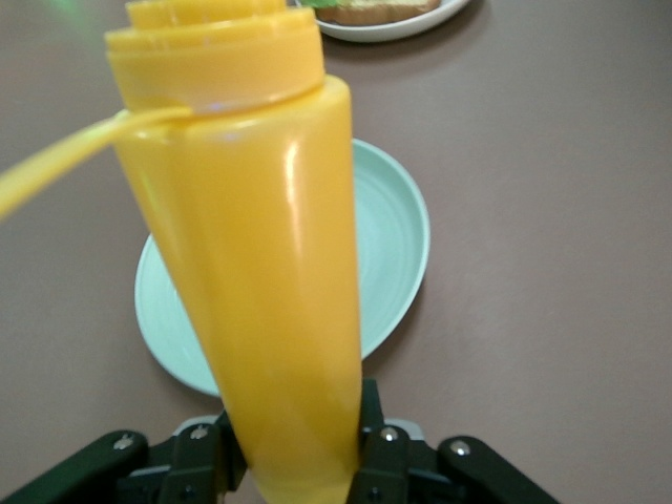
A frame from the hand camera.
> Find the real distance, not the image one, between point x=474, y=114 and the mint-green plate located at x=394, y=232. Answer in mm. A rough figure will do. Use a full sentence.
The Euclidean distance from point x=474, y=114 to the mint-green plate located at x=394, y=232 measures 133 mm.
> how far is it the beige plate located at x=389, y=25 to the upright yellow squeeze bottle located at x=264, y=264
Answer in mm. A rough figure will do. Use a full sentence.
Measured in 3D, the distance from the beige plate located at x=389, y=25 to the upright yellow squeeze bottle located at x=264, y=264 is 374 mm.
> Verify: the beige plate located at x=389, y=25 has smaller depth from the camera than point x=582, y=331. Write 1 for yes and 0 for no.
0
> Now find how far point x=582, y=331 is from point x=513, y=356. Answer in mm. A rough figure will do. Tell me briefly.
The estimated distance from point x=582, y=331 to point x=513, y=356 is 40 mm.
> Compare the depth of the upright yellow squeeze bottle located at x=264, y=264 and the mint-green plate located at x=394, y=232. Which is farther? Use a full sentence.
Comparing the mint-green plate located at x=394, y=232 and the upright yellow squeeze bottle located at x=264, y=264, the more distant object is the mint-green plate.
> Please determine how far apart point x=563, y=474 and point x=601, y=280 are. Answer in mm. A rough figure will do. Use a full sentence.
Measured point to point, point x=563, y=474 and point x=601, y=280 are 109 mm apart.
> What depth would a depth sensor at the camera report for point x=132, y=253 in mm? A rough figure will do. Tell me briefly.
Along the camera's viewing axis, point x=132, y=253 is 325 mm out.
